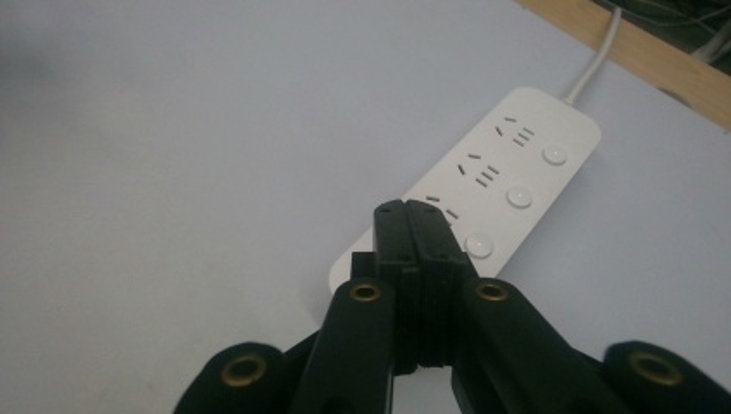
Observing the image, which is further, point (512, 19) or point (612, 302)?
point (512, 19)

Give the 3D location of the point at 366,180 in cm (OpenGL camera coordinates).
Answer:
(0.1, 1.8, -26.0)

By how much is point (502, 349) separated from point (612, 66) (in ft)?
1.176

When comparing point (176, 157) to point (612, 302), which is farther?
point (176, 157)

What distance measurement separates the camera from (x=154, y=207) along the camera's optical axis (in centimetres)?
24.5

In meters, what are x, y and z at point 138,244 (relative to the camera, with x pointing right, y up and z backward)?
(-0.141, -0.023, -0.232)

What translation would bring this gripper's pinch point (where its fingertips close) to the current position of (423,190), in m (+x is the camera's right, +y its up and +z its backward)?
(0.025, 0.016, -0.107)

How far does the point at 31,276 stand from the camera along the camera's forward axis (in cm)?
21.9

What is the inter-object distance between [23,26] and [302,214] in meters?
0.324

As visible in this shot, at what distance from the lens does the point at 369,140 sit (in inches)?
10.92

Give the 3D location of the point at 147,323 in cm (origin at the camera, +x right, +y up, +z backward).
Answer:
(-12.1, -6.5, -20.8)

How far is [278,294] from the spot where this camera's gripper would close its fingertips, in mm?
129

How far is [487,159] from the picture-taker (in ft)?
0.756

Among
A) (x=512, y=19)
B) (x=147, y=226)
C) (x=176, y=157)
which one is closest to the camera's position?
(x=147, y=226)

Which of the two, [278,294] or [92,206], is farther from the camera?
[92,206]

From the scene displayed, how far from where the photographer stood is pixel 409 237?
88 mm

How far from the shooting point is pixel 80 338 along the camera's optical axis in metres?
0.203

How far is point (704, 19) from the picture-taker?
1.590 metres

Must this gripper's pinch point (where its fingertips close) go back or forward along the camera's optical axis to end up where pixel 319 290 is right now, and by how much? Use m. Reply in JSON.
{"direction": "forward", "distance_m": 0.108}

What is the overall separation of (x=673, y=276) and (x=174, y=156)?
33.7 centimetres

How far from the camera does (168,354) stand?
7.88 inches

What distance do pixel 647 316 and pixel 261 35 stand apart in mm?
359

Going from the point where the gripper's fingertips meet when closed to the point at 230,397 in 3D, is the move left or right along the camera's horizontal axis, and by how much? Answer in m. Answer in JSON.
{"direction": "left", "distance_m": 0.027}

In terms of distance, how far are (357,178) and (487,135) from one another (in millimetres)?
90

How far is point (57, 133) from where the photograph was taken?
275 millimetres

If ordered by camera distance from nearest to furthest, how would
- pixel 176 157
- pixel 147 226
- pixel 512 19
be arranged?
pixel 147 226, pixel 176 157, pixel 512 19

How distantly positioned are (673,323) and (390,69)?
0.261 m
